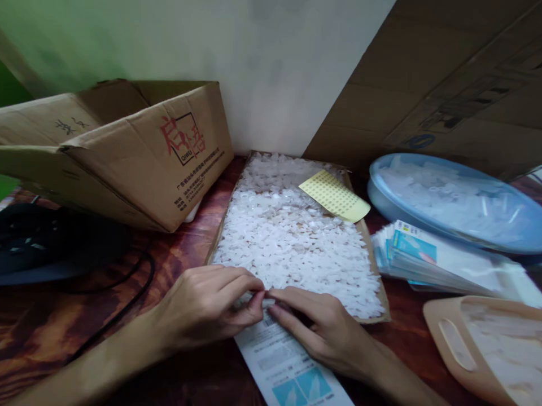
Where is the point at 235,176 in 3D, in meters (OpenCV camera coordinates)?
(-0.097, -0.093, 0.459)

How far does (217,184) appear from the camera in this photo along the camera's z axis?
42.5 centimetres

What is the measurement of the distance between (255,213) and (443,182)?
47.5 cm

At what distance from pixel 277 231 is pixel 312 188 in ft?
0.492

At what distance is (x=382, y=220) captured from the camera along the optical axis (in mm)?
460

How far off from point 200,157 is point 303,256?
293mm

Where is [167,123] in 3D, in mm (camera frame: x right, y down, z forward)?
(-129, -132, 203)

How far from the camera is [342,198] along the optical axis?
41.3 centimetres

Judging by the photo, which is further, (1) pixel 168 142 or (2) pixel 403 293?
(2) pixel 403 293

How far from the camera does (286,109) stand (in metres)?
0.404

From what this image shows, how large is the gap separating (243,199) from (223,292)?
246 millimetres

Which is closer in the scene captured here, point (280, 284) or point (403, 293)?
point (280, 284)

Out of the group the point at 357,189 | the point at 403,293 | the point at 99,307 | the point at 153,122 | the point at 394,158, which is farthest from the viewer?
the point at 357,189

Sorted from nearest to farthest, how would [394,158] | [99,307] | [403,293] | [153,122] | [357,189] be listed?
[153,122]
[99,307]
[403,293]
[394,158]
[357,189]

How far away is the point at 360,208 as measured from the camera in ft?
1.369

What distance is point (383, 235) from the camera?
0.348 m

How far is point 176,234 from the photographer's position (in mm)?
306

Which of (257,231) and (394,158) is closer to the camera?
(257,231)

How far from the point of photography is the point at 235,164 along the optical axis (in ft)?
1.666

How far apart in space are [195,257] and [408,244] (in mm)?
358

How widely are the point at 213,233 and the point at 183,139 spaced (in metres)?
0.218

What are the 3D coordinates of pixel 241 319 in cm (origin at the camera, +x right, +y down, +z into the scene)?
(-3.1, 15.8, 17.8)

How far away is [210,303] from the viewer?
15.3 cm
